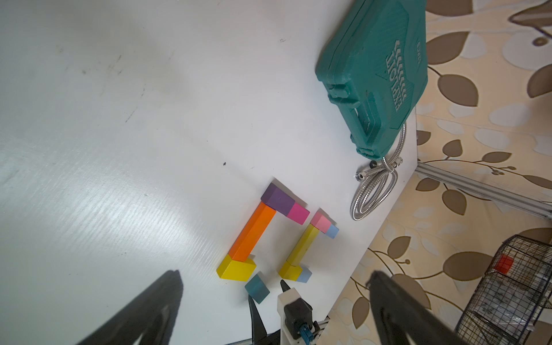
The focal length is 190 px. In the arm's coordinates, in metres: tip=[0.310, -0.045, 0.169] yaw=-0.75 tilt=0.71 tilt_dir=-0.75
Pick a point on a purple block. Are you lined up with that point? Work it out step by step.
Purple block: pixel (274, 198)
Going straight down, the gripper lands at: (178, 169)
Gap right in the picture ≈ 0.115 m
Gap up in the picture ≈ -0.075 m
Picture right, in the arm's axes = (cos(yaw), sin(yaw)) = (cos(-0.75), sin(-0.75)) = (0.732, -0.682)
Picture up, in the arm's axes = (-sin(yaw), cos(yaw)) = (0.682, 0.732)
Move = gap right × picture right + gap up × picture up = 0.115 × (0.732, -0.682) + (-0.075) × (0.682, 0.732) = (0.033, -0.133) m
New position = tip + move = (0.310, -0.045) + (0.033, -0.133) = (0.343, -0.178) m
Length of the move = √(0.033² + (-0.133)²) = 0.137 m
Lined up (within 0.02 m)? 0.137 ≥ 0.02, so no
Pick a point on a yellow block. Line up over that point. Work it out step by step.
Yellow block: pixel (233, 270)
Going straight down, the gripper lands at: (178, 169)
Gap right in the picture ≈ 0.037 m
Gap up in the picture ≈ -0.165 m
Picture right, in the arm's axes = (cos(yaw), sin(yaw)) = (cos(-0.75), sin(-0.75)) = (0.732, -0.682)
Picture up, in the arm's axes = (-sin(yaw), cos(yaw)) = (0.682, 0.732)
Move = gap right × picture right + gap up × picture up = 0.037 × (0.732, -0.682) + (-0.165) × (0.682, 0.732) = (-0.085, -0.146) m
New position = tip + move = (0.310, -0.045) + (-0.085, -0.146) = (0.225, -0.191) m
Length of the move = √((-0.085)² + (-0.146)²) = 0.169 m
Lined up already (within 0.02 m)? 0.169 ≥ 0.02, so no
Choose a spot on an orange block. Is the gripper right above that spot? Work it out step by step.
Orange block: pixel (254, 229)
Going straight down, the gripper lands at: (178, 169)
Gap right in the picture ≈ 0.077 m
Gap up in the picture ≈ -0.112 m
Picture right, in the arm's axes = (cos(yaw), sin(yaw)) = (cos(-0.75), sin(-0.75)) = (0.732, -0.682)
Picture up, in the arm's axes = (-sin(yaw), cos(yaw)) = (0.682, 0.732)
Move = gap right × picture right + gap up × picture up = 0.077 × (0.732, -0.682) + (-0.112) × (0.682, 0.732) = (-0.020, -0.134) m
New position = tip + move = (0.310, -0.045) + (-0.020, -0.134) = (0.290, -0.179) m
Length of the move = √((-0.020)² + (-0.134)²) = 0.135 m
Lined up (within 0.02 m)? 0.135 ≥ 0.02, so no
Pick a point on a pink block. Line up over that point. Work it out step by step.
Pink block: pixel (297, 214)
Going straight down, the gripper lands at: (178, 169)
Gap right in the picture ≈ 0.166 m
Gap up in the picture ≈ -0.130 m
Picture right, in the arm's axes = (cos(yaw), sin(yaw)) = (cos(-0.75), sin(-0.75)) = (0.732, -0.682)
Picture up, in the arm's axes = (-sin(yaw), cos(yaw)) = (0.682, 0.732)
Move = gap right × picture right + gap up × picture up = 0.166 × (0.732, -0.682) + (-0.130) × (0.682, 0.732) = (0.033, -0.208) m
New position = tip + move = (0.310, -0.045) + (0.033, -0.208) = (0.343, -0.253) m
Length of the move = √(0.033² + (-0.208)²) = 0.211 m
Lined up already (within 0.02 m)? 0.211 ≥ 0.02, so no
